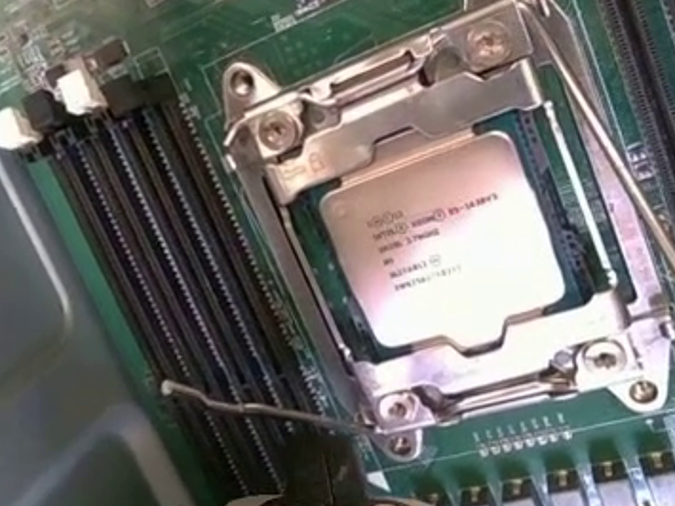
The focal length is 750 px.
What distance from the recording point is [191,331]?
0.596 feet

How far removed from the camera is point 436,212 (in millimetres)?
156

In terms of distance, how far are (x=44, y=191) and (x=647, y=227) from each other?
5.42 inches

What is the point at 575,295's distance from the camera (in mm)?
158

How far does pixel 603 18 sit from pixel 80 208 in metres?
0.121

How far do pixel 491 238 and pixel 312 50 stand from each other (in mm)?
54

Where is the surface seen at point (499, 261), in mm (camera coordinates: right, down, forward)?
(33, 2, 157)

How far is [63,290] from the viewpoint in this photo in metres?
0.184

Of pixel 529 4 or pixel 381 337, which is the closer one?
pixel 529 4

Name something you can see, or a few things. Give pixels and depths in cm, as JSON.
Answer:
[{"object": "cpu cover", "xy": [307, 141], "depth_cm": 15.8}]

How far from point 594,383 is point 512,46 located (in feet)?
0.238

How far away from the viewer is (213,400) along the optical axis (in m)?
0.190

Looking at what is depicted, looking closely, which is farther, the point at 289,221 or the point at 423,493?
the point at 423,493

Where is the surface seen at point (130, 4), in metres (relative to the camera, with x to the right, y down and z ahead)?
(-0.046, -0.056, 0.163)

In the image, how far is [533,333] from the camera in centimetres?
16.2

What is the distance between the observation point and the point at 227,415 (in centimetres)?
19.1

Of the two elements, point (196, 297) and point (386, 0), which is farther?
point (196, 297)

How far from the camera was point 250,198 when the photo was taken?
17.0cm
